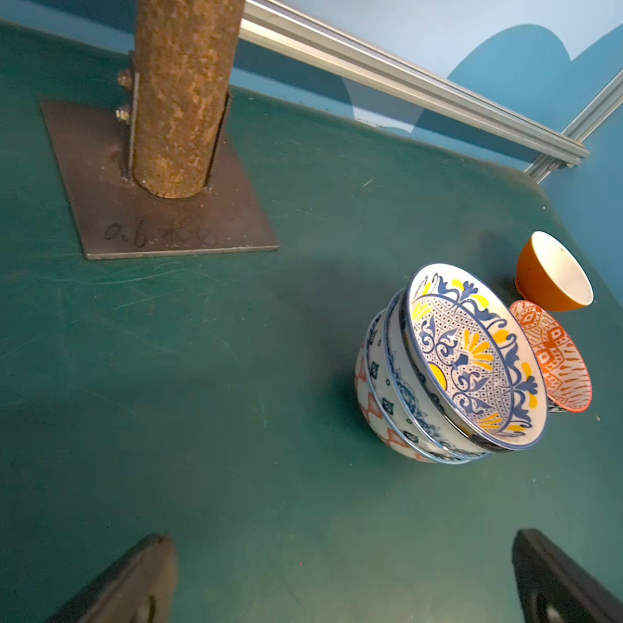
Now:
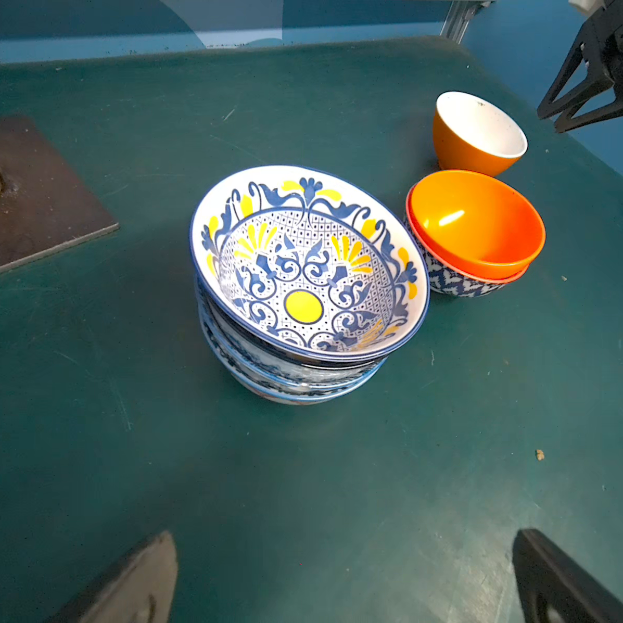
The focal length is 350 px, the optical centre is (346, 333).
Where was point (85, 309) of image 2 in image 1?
[245, 309]
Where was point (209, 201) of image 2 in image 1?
[417, 278]
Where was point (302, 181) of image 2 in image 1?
[465, 283]
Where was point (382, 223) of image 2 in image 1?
[513, 336]
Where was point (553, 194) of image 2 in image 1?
[596, 341]
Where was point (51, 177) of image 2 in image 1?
[237, 188]
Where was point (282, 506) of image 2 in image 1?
[369, 542]
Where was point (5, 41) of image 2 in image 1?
hidden
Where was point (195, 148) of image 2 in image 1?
[339, 201]
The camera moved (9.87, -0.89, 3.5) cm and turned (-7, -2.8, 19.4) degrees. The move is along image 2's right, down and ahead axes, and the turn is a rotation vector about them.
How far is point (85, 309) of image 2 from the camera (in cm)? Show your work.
In image 1: (245, 309)
Lens distortion: small
With the camera's turn undone = (245, 309) rotated by (7, 2.8, -19.4) degrees = (253, 299)
Parallax in x = 253 - 85 = 168 px
Pixels from centre = 253 - 346 = -93 px
Depth = (focal length * move right - pixels from centre * move ahead) / parallax = (350 * 9.87 - (-93) * 3.5) / 168 = (3454.5 - (-325.5)) / 168 = 3780 / 168 = 22.5 cm
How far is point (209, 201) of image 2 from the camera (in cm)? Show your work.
In image 1: (417, 278)
Lens distortion: small, but non-square pixels can throw off triangulation
Depth: about 16.3 cm
